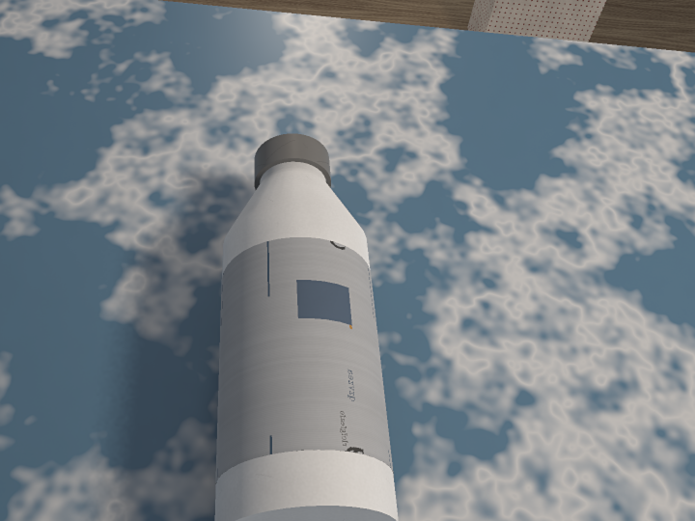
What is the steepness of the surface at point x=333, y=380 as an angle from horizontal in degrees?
18
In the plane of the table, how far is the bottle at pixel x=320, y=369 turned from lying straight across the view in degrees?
86
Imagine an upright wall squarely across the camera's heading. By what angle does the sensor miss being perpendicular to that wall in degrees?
37
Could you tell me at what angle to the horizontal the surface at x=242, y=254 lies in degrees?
46
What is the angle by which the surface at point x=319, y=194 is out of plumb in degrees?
58
